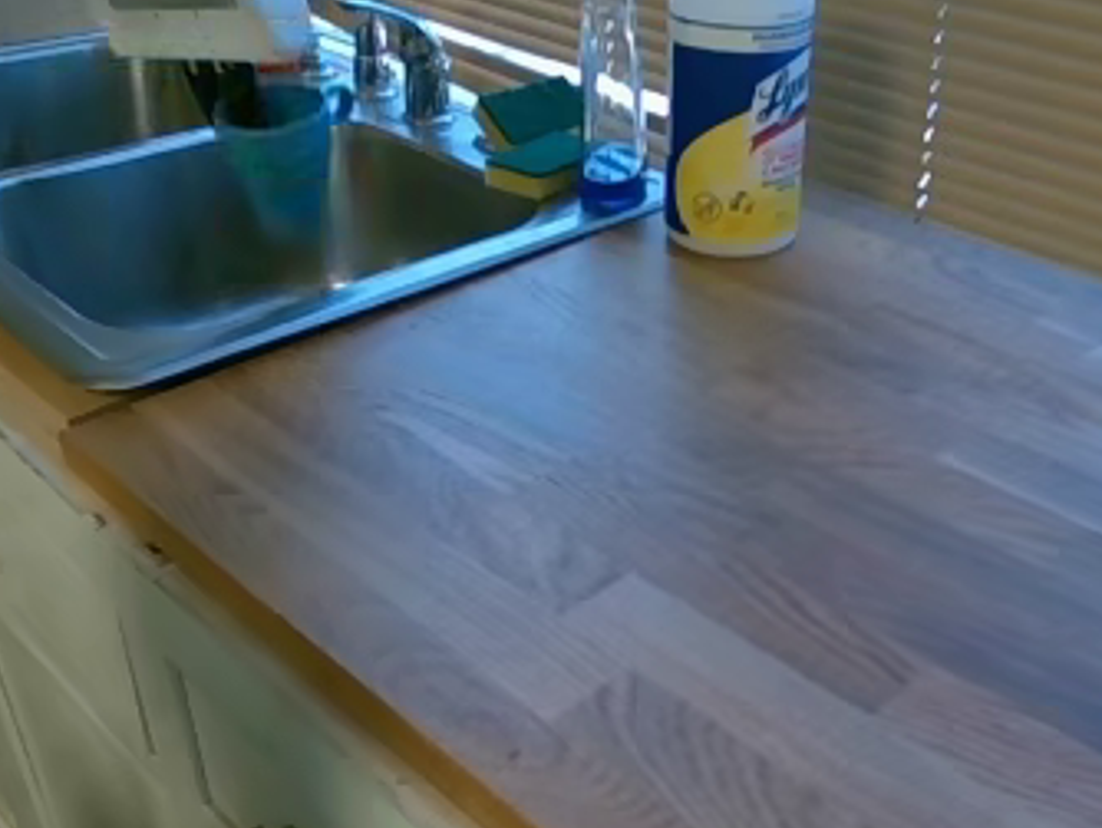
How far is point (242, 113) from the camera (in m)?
0.96
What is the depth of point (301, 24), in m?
0.88
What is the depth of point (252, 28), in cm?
87.6
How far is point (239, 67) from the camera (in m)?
0.94
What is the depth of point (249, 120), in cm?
96.3
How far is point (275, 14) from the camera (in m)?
0.86
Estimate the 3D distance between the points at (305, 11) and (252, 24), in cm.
3.7
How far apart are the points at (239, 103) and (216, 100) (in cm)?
2.1
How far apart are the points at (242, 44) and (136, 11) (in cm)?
10.7
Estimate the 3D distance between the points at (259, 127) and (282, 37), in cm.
11.8
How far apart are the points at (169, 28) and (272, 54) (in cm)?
10.2
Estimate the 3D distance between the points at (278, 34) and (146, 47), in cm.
15.1
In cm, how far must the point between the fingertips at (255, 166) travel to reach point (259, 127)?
3.5
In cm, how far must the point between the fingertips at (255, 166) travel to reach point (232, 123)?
4.2
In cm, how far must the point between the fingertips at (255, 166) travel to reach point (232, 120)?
4.5
